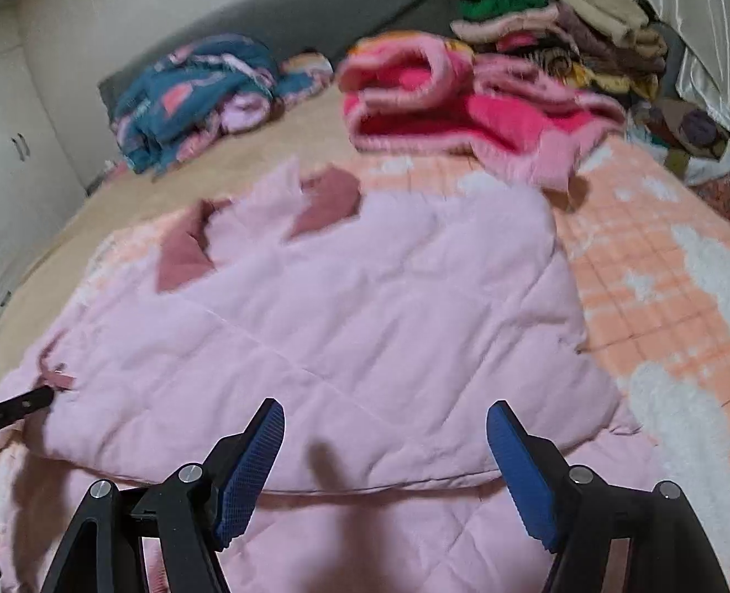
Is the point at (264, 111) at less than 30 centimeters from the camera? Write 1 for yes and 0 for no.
0

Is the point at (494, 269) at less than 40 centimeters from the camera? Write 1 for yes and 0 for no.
1

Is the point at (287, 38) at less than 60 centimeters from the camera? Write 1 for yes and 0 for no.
0

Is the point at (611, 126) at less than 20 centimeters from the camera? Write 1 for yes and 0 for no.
0

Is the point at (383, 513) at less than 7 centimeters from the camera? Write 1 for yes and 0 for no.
0

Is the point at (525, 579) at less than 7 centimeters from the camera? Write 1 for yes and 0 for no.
0

